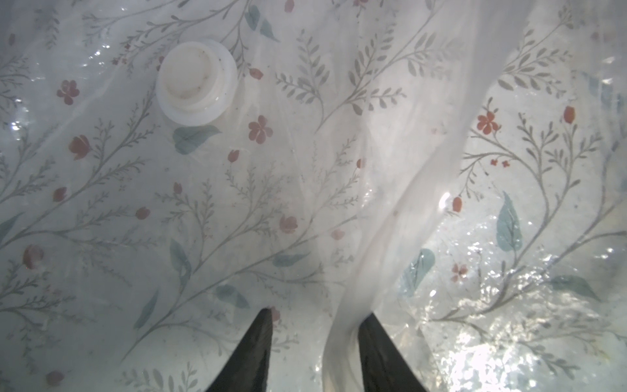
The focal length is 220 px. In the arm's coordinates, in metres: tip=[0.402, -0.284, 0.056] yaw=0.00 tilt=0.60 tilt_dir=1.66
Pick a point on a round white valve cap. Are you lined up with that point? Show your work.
Round white valve cap: at (196, 83)
Going straight down, the gripper lands at: (317, 292)
Error right in the image: about -0.080 m
Error up in the image: about 0.124 m
Image right, in the arm's axes = (cos(yaw), sin(yaw)) = (cos(0.00), sin(0.00)) = (1.000, 0.000)
Image up, in the arm's axes = (-sin(yaw), cos(yaw)) = (0.000, 1.000)
Move = error right * image right + error up * image up = -0.080 * (1.000, 0.000) + 0.124 * (0.000, 1.000) = (-0.080, 0.124) m
Goal = tip + move = (0.402, -0.284) + (-0.080, 0.124) = (0.322, -0.160) m
Length of the move = sqrt((-0.080)^2 + 0.124^2) = 0.148 m
Lined up (within 0.02 m)? 0.148 >= 0.02, so no
